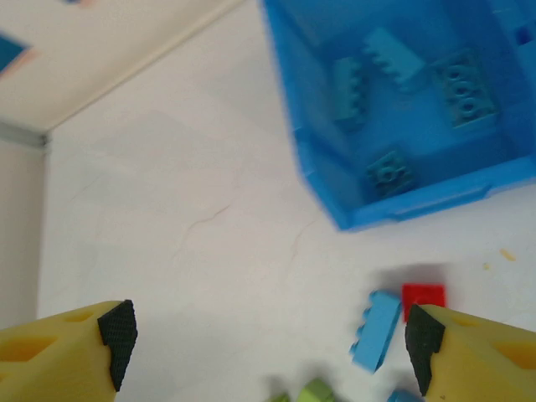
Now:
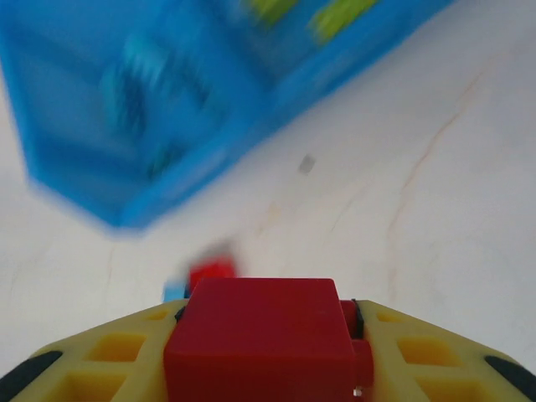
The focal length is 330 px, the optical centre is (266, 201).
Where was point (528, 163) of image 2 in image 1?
out of view
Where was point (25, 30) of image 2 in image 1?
[284, 14]
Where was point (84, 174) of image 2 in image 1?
[329, 175]
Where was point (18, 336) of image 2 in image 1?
[189, 281]
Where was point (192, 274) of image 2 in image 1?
[405, 293]
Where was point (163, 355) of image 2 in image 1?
on the gripper
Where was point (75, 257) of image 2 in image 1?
[258, 230]
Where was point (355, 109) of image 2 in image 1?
out of view
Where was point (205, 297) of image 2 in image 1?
on the gripper
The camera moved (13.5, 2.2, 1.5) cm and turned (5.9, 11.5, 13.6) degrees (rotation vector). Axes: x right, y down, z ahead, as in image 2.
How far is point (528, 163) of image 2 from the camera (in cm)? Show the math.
Match in image 1: out of view, so can't triangulate
Depth ≈ 20.6 cm
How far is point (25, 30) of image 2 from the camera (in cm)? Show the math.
Match in image 1: (284, 14)
Lens distortion: small
With the camera's turn undone = (284, 14) rotated by (-5.9, -11.5, -13.6) degrees = (179, 62)
Parallax in x = 179 − 25 = 154 px
Pixels from centre = 179 − 266 = -87 px
Depth = (focal length × move right − pixels from centre × move ahead) / parallax = (330 × 13.5 − (-87) × 1.5) / 154 = (4455 − (-130.5)) / 154 = 4585.5 / 154 = 29.8 cm
